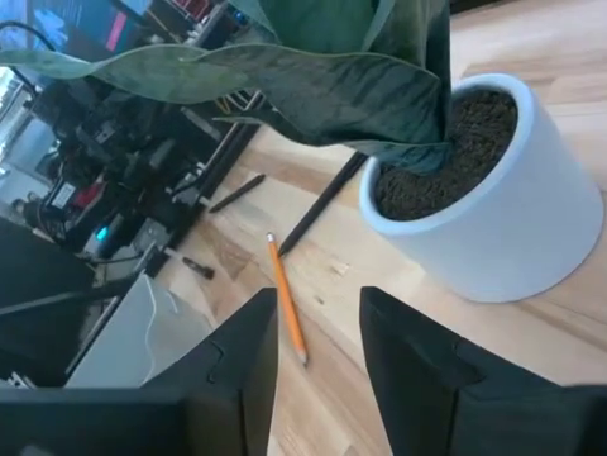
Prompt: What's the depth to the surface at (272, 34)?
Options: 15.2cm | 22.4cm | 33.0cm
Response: 15.2cm

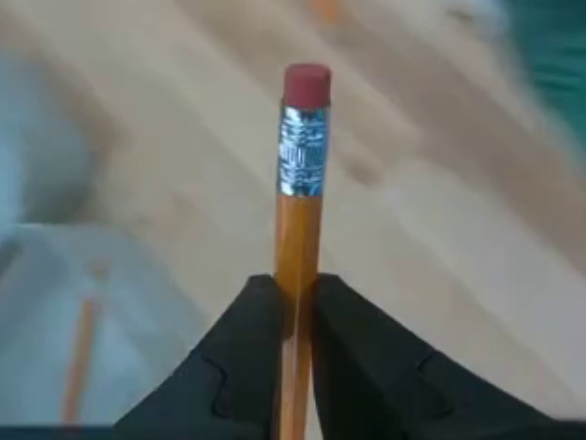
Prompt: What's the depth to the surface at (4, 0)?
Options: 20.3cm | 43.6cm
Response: 43.6cm

